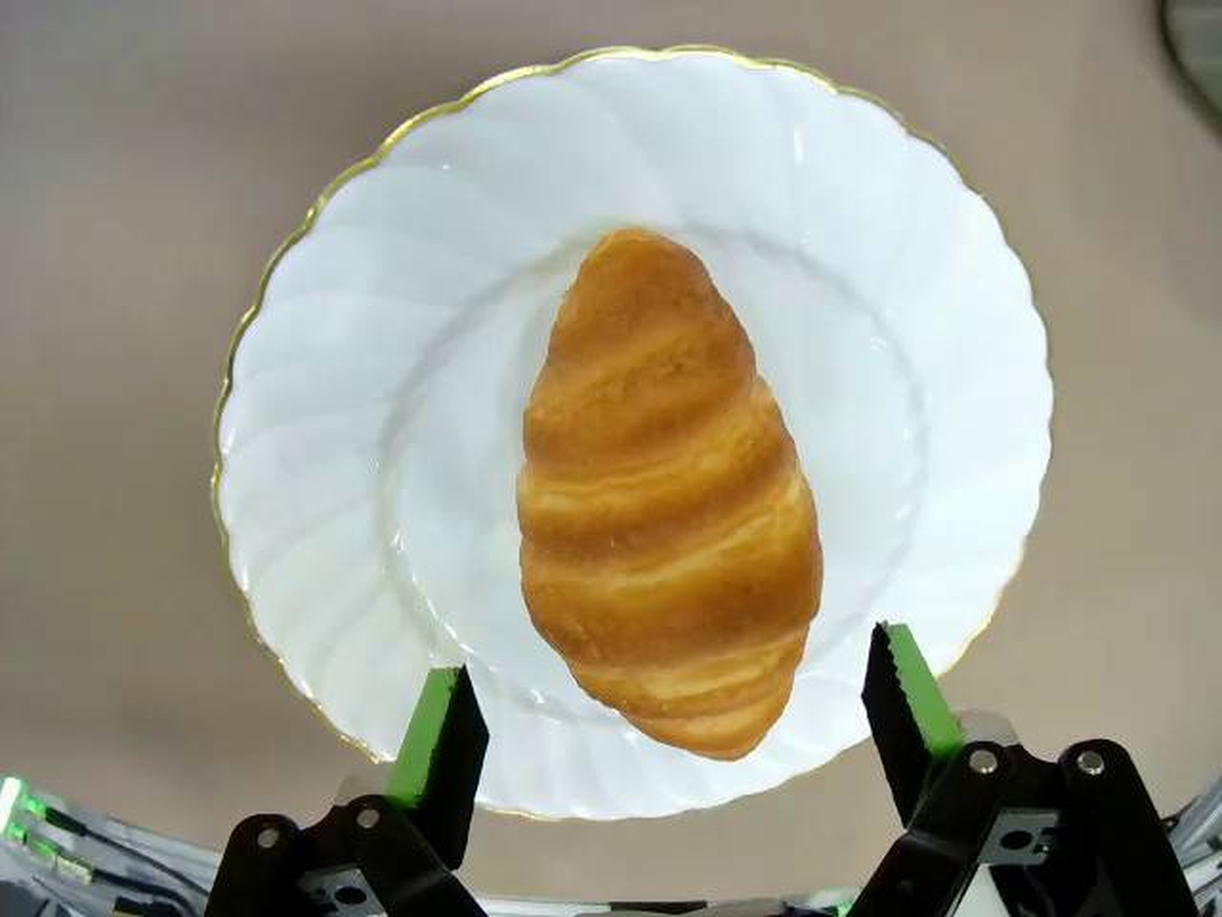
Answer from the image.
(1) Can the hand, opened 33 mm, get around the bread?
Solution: no
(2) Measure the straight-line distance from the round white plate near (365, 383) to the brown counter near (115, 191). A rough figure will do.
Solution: About 81 mm.
